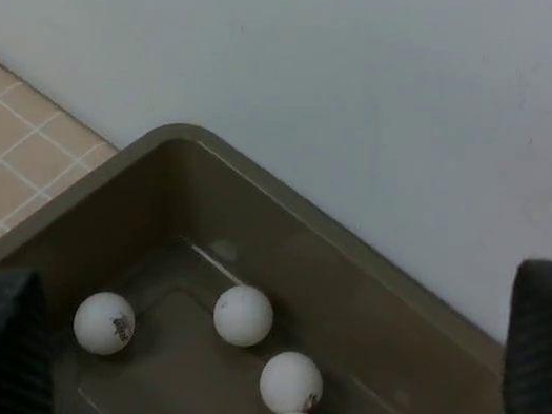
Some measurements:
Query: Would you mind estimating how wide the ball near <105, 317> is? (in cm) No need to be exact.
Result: It measures about 4 cm.
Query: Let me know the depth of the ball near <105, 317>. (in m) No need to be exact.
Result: 0.62 m or so.
